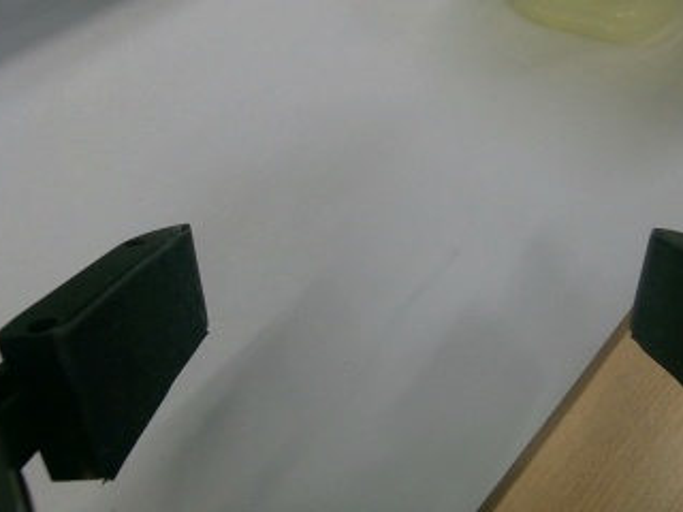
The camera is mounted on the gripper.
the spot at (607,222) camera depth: 134 millimeters
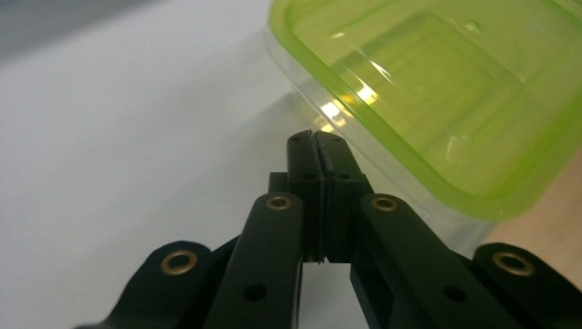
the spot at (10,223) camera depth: 119 millimeters
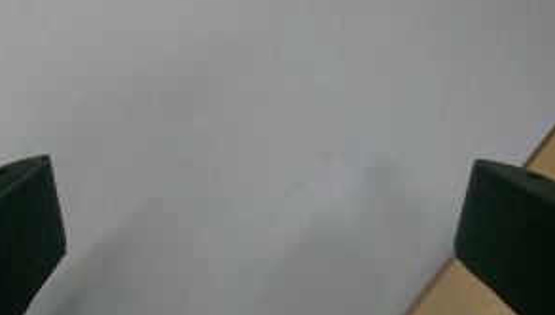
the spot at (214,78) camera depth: 145 millimeters
